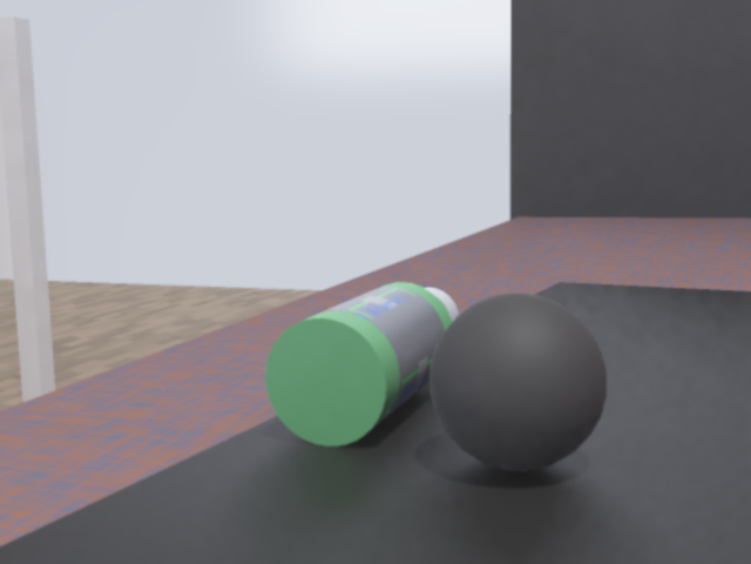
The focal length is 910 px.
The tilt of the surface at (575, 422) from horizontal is 76 degrees.
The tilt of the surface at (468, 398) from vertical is 0 degrees.
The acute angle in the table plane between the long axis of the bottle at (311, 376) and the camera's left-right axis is 70 degrees.
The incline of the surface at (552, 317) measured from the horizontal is 36 degrees.
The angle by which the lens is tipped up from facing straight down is 82 degrees.
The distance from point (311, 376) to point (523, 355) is 8cm.
